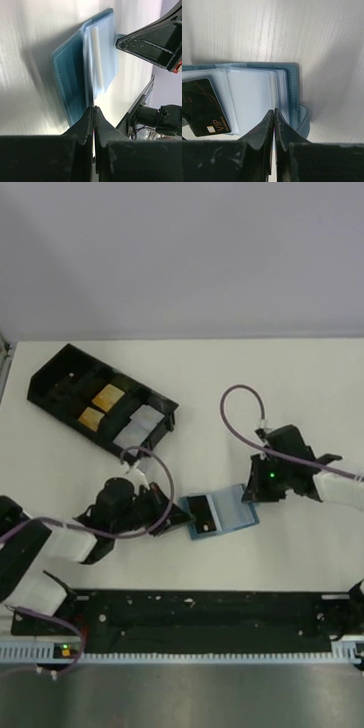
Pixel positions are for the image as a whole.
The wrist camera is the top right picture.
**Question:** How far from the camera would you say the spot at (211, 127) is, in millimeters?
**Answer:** 204 millimeters

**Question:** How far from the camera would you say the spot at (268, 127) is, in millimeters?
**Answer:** 97 millimeters

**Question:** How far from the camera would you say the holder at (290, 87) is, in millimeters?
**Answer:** 142 millimeters

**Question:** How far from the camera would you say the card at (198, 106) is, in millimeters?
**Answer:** 188 millimeters

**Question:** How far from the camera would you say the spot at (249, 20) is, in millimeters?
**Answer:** 144 millimeters

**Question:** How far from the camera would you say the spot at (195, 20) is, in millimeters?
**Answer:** 181 millimeters

